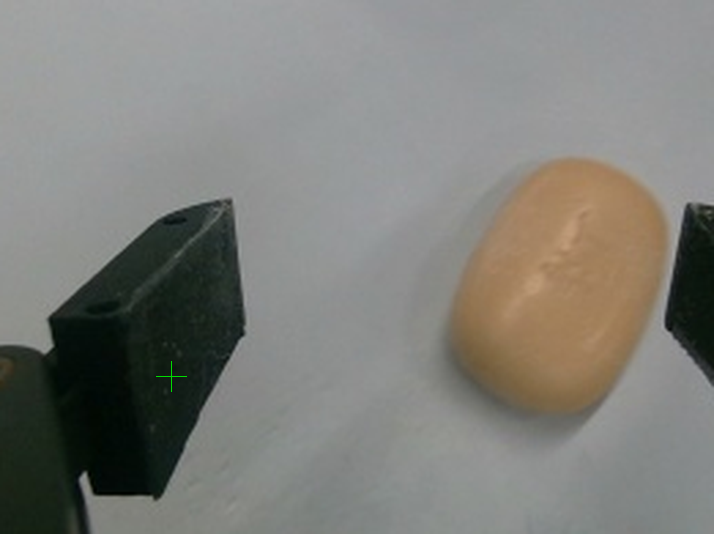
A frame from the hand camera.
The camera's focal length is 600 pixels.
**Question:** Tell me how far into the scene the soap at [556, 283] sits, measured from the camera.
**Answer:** 182 mm.

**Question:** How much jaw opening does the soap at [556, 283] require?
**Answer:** 58 mm.

